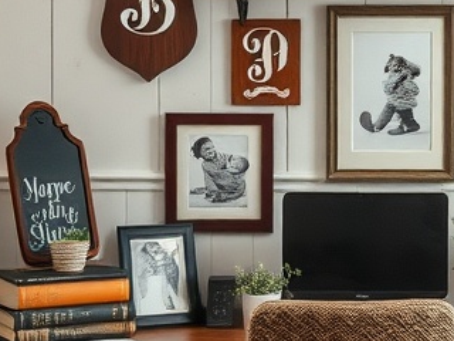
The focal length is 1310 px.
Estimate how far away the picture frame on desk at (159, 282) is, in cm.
323.0
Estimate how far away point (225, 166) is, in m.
3.355
